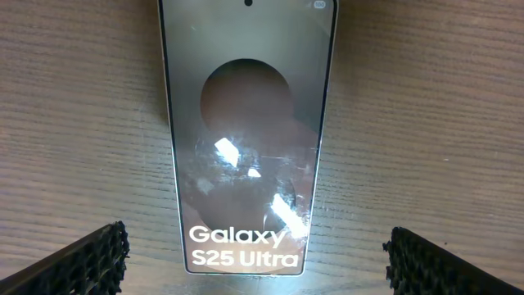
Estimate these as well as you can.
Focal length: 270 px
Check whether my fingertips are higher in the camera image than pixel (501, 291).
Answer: Yes.
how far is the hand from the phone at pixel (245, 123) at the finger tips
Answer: My estimate: 58 mm.
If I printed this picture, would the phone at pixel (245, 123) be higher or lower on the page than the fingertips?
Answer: The phone at pixel (245, 123) is higher in the picture.
